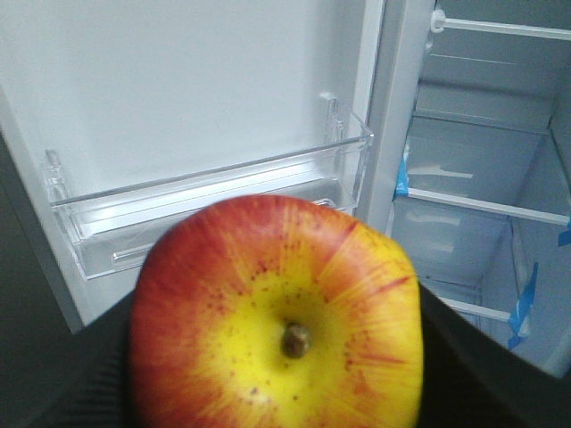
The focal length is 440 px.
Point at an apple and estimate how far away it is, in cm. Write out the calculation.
Position in the image: (277, 307)
Edges: (132, 311), (419, 311)
Apparent size = 419 − 132 = 287 px
Actual size ≈ 5.8 cm
Depth = focal length × actual size / apparent size = 440 × 5.8 / 287 = 8.9 cm
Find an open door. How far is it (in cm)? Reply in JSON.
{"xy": [179, 89], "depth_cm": 39.1}
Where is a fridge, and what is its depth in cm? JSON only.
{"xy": [473, 134], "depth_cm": 101.5}
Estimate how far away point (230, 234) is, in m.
0.089
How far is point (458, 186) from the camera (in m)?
1.113
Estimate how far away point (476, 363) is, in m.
0.077
